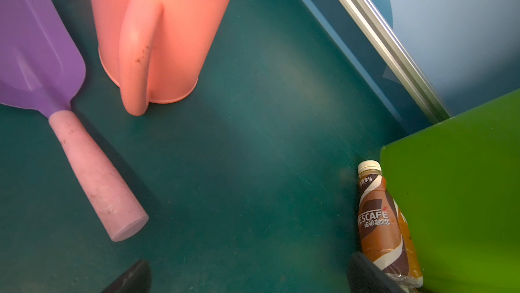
[request] Suppose the purple shovel is to be moved into the brown bottle located at x=388, y=247's column of the photo. Is the needed shift toward the right?
[reply] yes
[request] Which word, right or left, makes 'the purple shovel is not to the ___ of the gripper' true from the camera's view?
[reply] right
[request] If we cropped this photo down to only its left half, would the brown bottle located at x=388, y=247 still be in it?
[reply] no
[request] Would a camera move just long enough to touch the brown bottle located at x=388, y=247 be too short to touch the purple shovel?
[reply] no
